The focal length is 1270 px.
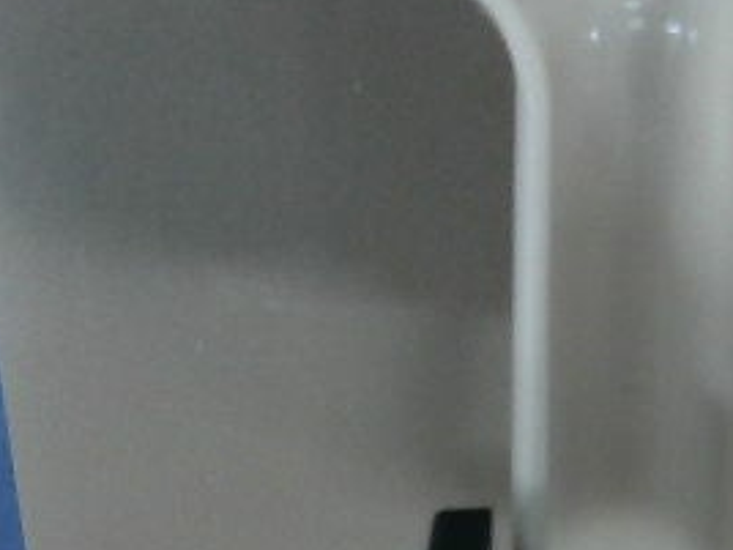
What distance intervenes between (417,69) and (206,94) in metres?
0.04

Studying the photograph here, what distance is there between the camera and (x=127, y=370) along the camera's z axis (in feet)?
0.82

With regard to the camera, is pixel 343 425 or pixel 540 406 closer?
pixel 540 406

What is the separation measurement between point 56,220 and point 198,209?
0.089 feet

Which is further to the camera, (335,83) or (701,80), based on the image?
(335,83)

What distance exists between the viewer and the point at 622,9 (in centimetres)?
15.1

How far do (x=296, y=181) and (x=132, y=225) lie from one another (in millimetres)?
32

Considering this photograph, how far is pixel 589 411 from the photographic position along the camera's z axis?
15.5cm

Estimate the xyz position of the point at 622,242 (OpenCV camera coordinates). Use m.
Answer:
(0.031, -0.004, 0.154)

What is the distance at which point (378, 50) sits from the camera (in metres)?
0.23

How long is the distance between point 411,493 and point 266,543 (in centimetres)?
3.1

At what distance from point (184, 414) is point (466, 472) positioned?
0.182 ft

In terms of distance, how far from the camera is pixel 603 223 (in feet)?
0.51

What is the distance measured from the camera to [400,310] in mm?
240

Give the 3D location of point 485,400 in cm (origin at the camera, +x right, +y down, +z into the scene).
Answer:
(2.3, 2.4, 24.1)

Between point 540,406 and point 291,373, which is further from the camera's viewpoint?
point 291,373

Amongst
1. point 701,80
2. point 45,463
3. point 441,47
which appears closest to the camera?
point 701,80

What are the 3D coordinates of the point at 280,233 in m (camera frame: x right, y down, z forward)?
(-0.016, -0.008, 0.241)

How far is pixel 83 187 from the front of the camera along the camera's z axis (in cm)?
24.5

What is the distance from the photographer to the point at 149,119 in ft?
0.79

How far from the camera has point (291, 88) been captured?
23.5cm

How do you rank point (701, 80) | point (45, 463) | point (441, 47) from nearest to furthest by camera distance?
point (701, 80), point (441, 47), point (45, 463)

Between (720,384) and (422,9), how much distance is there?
0.10 meters
